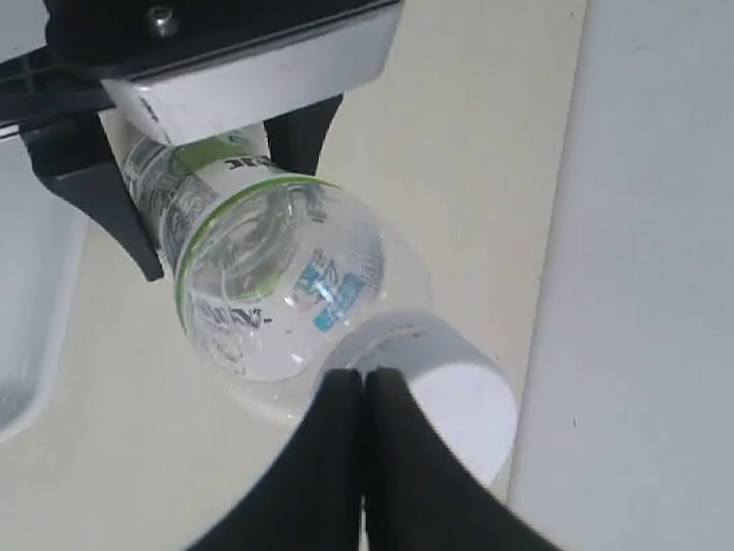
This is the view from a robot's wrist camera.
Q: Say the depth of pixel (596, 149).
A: Pixel (596, 149) sits about 43.1 centimetres away.
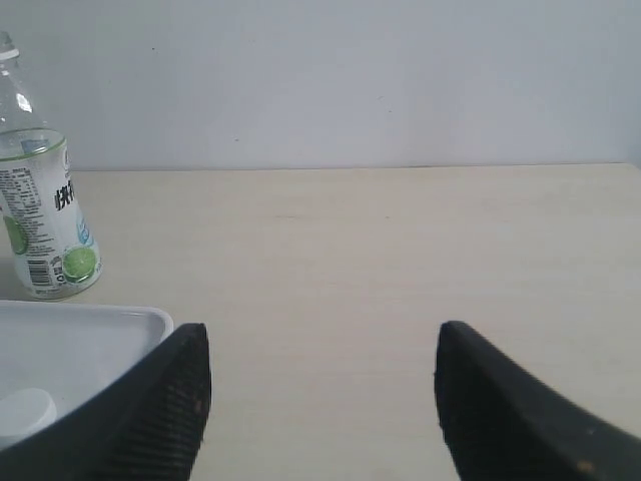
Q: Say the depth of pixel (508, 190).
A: Pixel (508, 190) sits about 62.4 centimetres away.
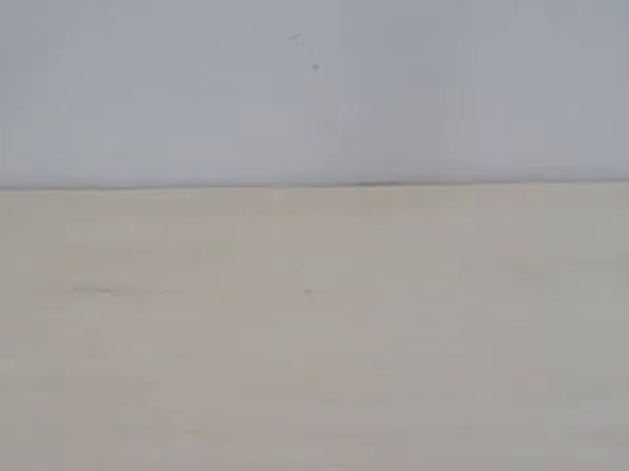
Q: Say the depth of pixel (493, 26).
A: Pixel (493, 26) sits about 66.0 centimetres away.
